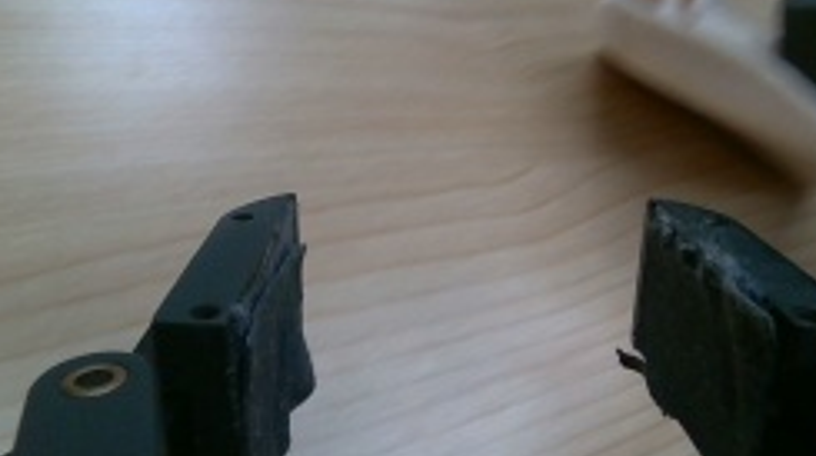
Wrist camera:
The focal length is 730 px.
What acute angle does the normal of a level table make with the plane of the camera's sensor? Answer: Roughly 46 degrees.
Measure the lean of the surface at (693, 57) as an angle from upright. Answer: Roughly 15 degrees.
